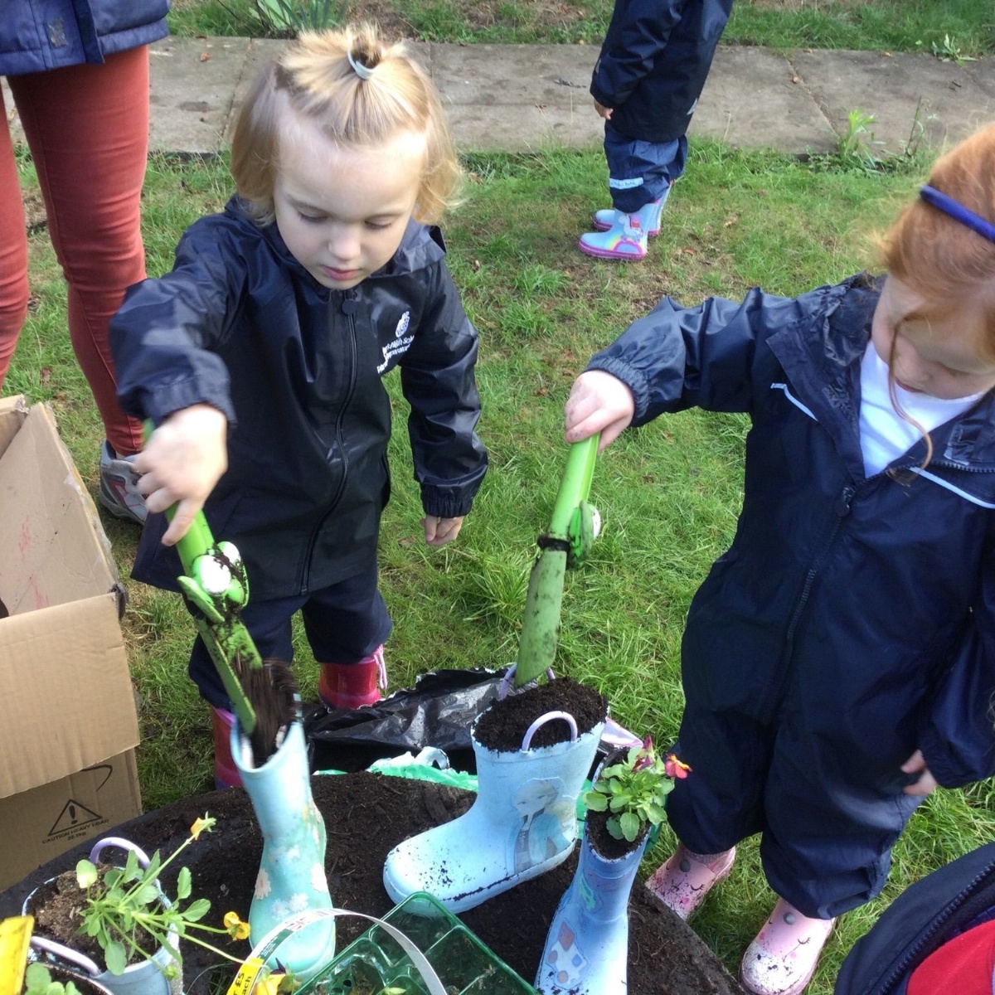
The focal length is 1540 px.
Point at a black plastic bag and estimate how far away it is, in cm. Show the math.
Pixel: (404, 721)
Opposite edges: (308, 749), (496, 696)
Size in pixels = √((496 − 308)² + (749 − 696)²) = 195 px
Real size ≈ 18.7 cm
Depth = focal length × real size ÷ size in pixels = 1540 × 18.7 ÷ 195 = 147.7 cm
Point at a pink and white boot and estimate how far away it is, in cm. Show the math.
Pixel: (688, 879)
Opposite edges: (655, 897), (735, 851)
Size in pixels = √((735 − 655)² + (897 − 851)²) = 92 px
Real size ≈ 8.9 cm
Depth = focal length × real size ÷ size in pixels = 1540 × 8.9 ÷ 92 = 149.0 cm
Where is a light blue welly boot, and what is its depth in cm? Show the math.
Pixel: (288, 851)
Opposite edges: (237, 720), (307, 980)
Size in pixels = √((307 − 237)² + (980 − 720)²) = 269 px
Real size ≈ 18.2 cm
Depth = focal length × real size ÷ size in pixels = 1540 × 18.2 ÷ 269 = 104.2 cm
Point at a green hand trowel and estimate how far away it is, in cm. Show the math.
Pixel: (232, 638)
Opposite edges: (148, 423), (274, 751)
Size in pixels = √((274 − 148)² + (751 − 423)²) = 351 px
Real size ≈ 22.4 cm
Depth = focal length × real size ÷ size in pixels = 1540 × 22.4 ÷ 351 = 98.3 cm
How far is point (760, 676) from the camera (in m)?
1.26
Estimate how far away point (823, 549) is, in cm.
118.3
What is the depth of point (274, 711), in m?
1.00
